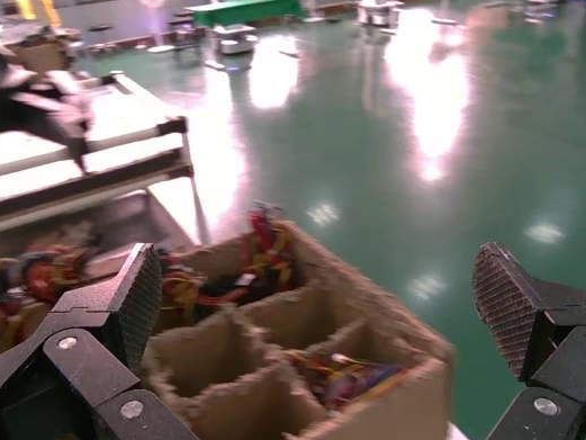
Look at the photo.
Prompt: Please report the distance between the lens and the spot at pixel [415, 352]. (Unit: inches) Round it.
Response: Approximately 15in

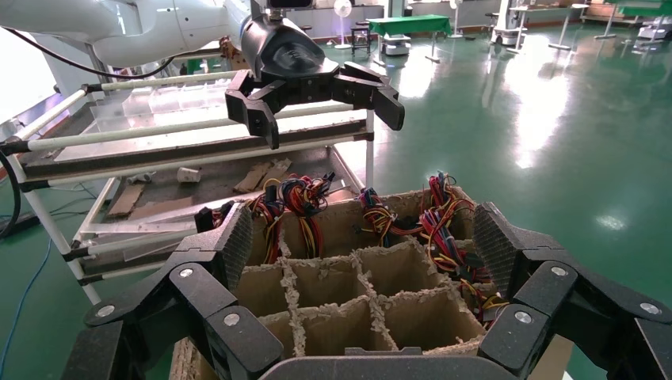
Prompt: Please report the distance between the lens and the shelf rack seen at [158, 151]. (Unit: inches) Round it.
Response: Approximately 40in

